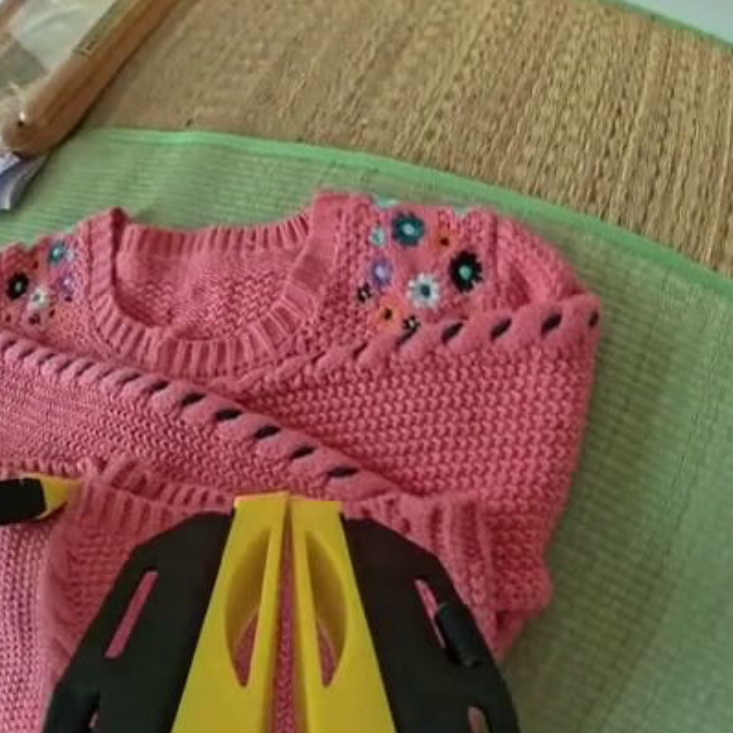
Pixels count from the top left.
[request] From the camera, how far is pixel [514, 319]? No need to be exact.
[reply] Around 29 cm.
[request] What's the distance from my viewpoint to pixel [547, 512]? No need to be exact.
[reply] Around 26 cm.
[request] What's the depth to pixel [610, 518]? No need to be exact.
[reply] Around 28 cm.
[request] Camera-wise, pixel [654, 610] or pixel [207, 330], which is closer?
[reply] Pixel [654, 610].
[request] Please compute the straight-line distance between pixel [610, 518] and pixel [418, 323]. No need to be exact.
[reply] Around 16 cm.
